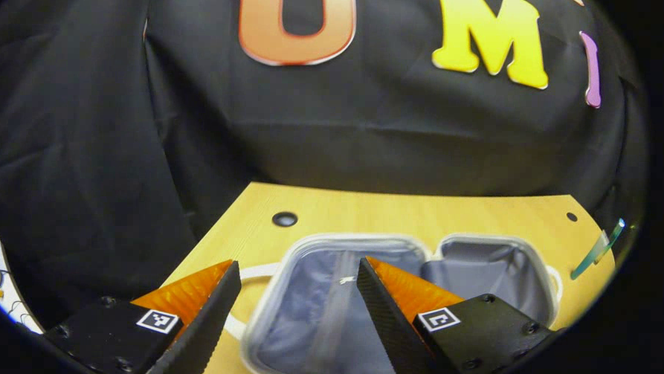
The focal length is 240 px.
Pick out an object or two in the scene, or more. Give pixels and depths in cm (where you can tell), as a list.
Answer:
- small white suitcase (305, 332): 21.6 cm
- wooden table (425, 215): 50.5 cm
- teal skin care tube (596, 250)

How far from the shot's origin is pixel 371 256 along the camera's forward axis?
32.6 cm

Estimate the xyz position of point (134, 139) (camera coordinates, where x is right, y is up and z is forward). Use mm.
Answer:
(-477, 118, 413)

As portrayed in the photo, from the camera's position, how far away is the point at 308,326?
0.736 feet

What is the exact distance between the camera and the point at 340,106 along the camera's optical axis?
18.91 inches

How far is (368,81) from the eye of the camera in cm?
44.8

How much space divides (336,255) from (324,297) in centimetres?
7.6

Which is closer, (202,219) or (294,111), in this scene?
(294,111)

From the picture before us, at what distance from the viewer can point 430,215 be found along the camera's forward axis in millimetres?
506

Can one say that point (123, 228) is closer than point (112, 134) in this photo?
No

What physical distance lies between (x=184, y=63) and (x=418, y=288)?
2.097 ft

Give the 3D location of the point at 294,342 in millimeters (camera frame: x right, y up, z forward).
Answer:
(-33, -195, 203)

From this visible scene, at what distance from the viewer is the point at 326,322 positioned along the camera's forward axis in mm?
231

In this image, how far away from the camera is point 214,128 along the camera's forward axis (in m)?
0.516

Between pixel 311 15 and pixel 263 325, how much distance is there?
23.73 inches

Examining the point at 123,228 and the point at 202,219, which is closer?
the point at 123,228

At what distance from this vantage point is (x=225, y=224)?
0.433 meters

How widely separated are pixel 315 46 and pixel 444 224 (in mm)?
514
